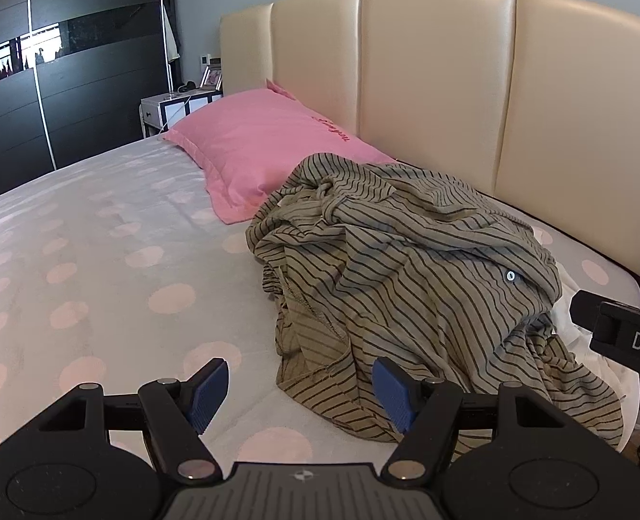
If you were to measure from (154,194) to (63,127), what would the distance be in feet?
4.760

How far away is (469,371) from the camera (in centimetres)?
28.9

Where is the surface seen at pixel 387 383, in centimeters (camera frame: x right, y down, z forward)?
(2.3, 4.2, 11.7)

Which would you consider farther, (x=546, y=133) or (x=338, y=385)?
(x=546, y=133)

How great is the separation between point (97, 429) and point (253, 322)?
37.5 centimetres

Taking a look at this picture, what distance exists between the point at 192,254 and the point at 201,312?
14.9 centimetres

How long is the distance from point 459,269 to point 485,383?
0.365ft

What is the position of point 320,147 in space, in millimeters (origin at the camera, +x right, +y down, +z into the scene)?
(2, -245, 751)

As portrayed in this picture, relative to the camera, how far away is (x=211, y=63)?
5.110 ft

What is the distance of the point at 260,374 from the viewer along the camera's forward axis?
36.7 centimetres

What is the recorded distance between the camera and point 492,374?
291 millimetres

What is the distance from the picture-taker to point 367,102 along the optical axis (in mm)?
920

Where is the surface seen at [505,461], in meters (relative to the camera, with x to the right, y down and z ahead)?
(0.037, 0.039, 0.055)

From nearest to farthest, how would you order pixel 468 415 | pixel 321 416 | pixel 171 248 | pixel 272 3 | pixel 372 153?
pixel 468 415, pixel 321 416, pixel 171 248, pixel 372 153, pixel 272 3

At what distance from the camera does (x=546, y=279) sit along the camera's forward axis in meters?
0.317

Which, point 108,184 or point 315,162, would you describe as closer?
point 315,162

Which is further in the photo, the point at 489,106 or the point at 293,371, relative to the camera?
the point at 489,106

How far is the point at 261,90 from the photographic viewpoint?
1.073 meters

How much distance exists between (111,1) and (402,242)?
87.17 inches

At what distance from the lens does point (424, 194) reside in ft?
1.278

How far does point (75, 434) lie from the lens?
58mm

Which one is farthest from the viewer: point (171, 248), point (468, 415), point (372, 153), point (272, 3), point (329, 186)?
point (272, 3)

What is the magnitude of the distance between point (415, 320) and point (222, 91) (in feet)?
4.953
